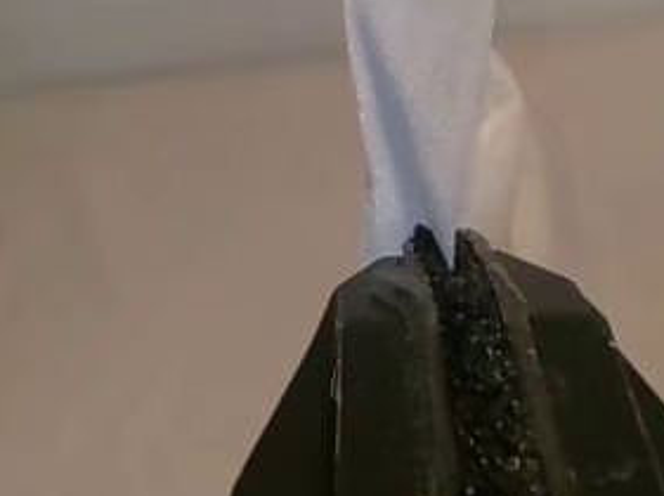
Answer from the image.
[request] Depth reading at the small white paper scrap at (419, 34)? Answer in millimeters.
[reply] That's 112 mm.
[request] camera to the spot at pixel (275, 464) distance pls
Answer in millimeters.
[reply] Its depth is about 70 mm.
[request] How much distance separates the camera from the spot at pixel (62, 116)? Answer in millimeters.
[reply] It's 928 mm away.
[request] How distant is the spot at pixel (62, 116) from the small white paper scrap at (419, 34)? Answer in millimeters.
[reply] My estimate is 865 mm.
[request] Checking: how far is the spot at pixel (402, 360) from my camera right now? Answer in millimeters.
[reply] Around 75 mm.
